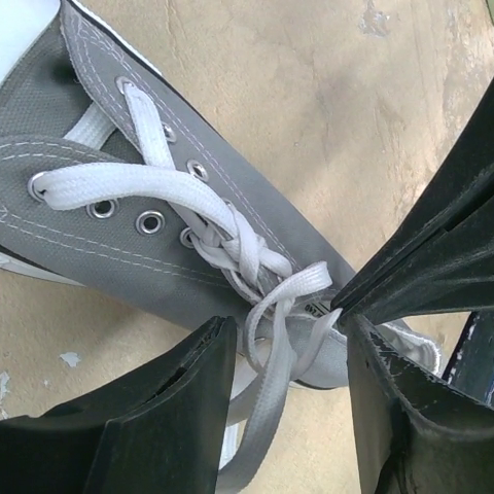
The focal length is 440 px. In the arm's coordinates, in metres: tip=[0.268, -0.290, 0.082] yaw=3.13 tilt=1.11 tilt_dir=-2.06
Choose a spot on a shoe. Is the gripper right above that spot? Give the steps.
Shoe: at (54, 170)
Where the gripper would land: (287, 325)
Gap right in the picture: about -0.068 m
Gap up in the picture: about 0.045 m
Picture right, in the arm's axes = (cos(yaw), sin(yaw)) = (cos(3.13), sin(3.13)) = (-1.000, 0.012)
Picture up, in the arm's axes = (-sin(yaw), cos(yaw)) = (-0.012, -1.000)
Move = gap right * picture right + gap up * picture up = -0.068 * (-1.000, 0.012) + 0.045 * (-0.012, -1.000) = (0.067, -0.046) m
Target = tip + move = (0.268, -0.290) + (0.067, -0.046) = (0.335, -0.336) m
Length of the move = sqrt(0.067^2 + (-0.046)^2) = 0.081 m
Lined up (within 0.02 m)? 0.081 >= 0.02, so no
